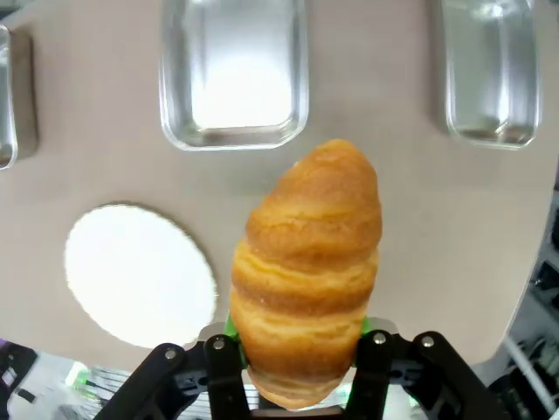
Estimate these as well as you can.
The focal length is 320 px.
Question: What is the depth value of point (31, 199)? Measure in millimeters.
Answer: 351

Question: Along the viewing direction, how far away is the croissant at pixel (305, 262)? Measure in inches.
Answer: 4.1

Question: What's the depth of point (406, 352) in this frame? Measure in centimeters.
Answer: 10.8

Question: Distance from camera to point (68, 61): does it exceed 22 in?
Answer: No

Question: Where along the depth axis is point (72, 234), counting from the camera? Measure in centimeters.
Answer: 35.2

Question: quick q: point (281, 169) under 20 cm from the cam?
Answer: No

